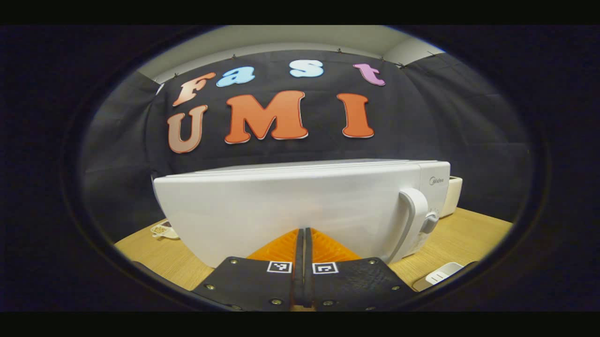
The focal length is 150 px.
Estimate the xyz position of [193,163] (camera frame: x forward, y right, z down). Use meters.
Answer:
(0.632, -0.545, -0.045)

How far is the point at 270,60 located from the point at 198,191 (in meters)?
0.952

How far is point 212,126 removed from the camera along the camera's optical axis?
61.9cm

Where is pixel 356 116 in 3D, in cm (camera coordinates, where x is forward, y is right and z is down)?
(61.4, 26.1, -28.5)

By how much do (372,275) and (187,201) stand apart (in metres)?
0.194

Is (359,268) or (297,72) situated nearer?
(359,268)

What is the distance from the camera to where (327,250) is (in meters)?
0.099

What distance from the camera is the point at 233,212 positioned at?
0.139 meters

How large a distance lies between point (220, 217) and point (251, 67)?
936mm

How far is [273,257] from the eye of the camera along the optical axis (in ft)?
0.300

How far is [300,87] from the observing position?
2.020 ft

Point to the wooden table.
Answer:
(468, 234)

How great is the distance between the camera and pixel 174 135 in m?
0.647

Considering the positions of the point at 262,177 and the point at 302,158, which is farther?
the point at 302,158

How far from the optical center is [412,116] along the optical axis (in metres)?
0.607

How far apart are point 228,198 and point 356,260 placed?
12.7 cm

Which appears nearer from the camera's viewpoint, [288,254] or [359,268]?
[359,268]

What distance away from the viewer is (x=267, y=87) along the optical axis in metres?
0.620
